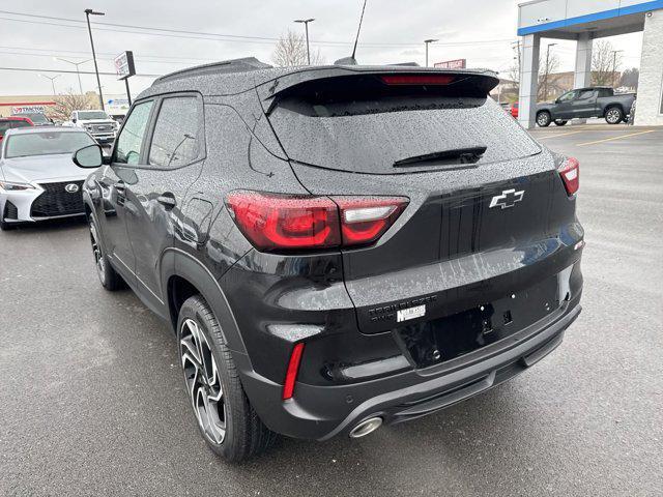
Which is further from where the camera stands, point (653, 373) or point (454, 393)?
point (653, 373)

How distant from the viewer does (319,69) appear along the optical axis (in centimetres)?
203

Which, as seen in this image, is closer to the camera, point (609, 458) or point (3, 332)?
point (609, 458)

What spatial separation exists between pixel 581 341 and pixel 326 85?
257 centimetres

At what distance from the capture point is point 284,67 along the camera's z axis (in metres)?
2.19

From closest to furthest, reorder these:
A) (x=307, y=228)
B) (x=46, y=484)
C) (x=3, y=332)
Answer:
(x=307, y=228), (x=46, y=484), (x=3, y=332)

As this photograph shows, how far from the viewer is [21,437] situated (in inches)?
106

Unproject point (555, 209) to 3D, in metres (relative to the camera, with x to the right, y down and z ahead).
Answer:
(1.05, -0.18, 2.38)

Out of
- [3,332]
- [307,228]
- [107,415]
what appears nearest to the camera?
[307,228]

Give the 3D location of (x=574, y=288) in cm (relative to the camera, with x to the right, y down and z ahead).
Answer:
(123, 20, 257)

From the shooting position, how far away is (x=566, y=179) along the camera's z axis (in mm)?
2445

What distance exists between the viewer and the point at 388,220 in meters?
1.85

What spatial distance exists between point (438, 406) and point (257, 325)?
31.4 inches

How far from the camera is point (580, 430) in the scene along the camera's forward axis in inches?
101

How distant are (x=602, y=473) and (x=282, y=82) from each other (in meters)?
2.20

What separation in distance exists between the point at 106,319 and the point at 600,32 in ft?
97.2

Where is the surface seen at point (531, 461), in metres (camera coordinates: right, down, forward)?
(0.94, 0.99, 2.37)

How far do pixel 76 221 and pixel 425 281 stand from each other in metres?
8.07

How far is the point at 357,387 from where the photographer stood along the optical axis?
1.85m

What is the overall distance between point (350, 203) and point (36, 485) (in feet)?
6.49

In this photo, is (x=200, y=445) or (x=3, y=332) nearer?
(x=200, y=445)

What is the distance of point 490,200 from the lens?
6.72 feet

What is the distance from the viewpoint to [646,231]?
6.02 m
